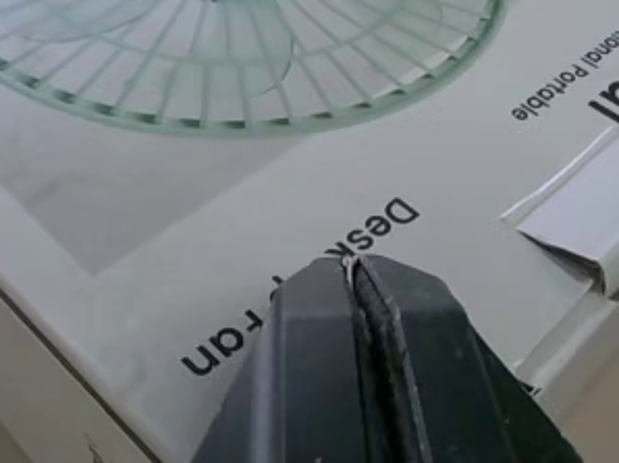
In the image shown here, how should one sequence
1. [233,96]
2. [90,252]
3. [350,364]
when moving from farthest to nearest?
[233,96] → [90,252] → [350,364]

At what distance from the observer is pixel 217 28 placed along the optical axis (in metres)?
0.148

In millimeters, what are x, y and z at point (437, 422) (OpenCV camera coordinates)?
(10, 16, 66)

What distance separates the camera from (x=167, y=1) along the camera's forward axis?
0.495 ft

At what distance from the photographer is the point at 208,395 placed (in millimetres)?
101

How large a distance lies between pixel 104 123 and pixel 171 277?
1.26 inches

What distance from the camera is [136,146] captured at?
12.7 centimetres

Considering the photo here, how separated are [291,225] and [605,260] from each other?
1.81 inches

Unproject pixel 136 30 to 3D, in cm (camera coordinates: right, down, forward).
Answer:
(-3.1, -3.6, 14.5)

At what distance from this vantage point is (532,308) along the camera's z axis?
0.114 meters

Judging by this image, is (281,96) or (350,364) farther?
(281,96)

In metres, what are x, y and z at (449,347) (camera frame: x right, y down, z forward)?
(0.013, 0.011, 0.075)

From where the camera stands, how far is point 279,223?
0.396 ft

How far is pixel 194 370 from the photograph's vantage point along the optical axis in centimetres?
10.3

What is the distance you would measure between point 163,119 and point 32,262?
1.30 inches

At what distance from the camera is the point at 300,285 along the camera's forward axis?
0.102 meters

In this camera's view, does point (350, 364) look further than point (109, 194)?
No

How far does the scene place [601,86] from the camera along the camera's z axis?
14.7 cm

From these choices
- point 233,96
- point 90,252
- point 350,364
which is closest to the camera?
point 350,364

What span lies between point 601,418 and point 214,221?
11.9cm

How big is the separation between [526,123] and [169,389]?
0.076 metres

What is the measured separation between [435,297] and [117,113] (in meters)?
0.067
